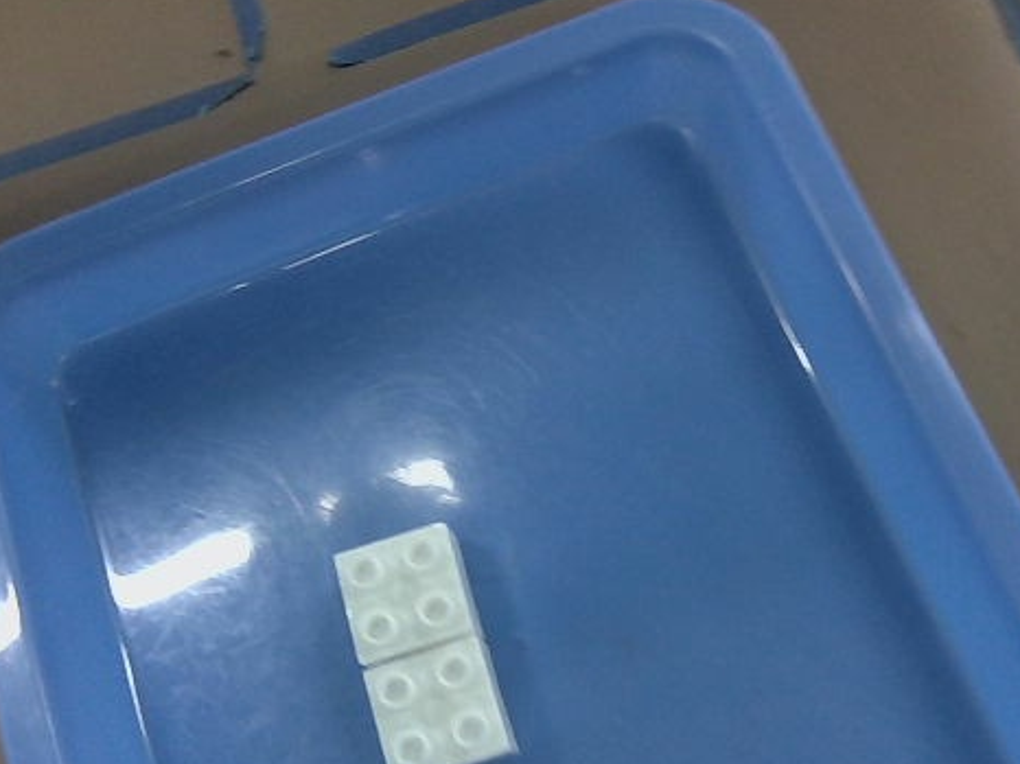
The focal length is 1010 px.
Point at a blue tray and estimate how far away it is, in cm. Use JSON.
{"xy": [563, 301], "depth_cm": 31.2}
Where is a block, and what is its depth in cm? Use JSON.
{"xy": [436, 701], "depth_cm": 26.4}
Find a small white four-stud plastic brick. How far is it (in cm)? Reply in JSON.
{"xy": [412, 618], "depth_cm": 27.0}
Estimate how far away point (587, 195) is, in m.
0.32
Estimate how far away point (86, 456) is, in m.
0.31
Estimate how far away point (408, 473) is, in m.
0.30
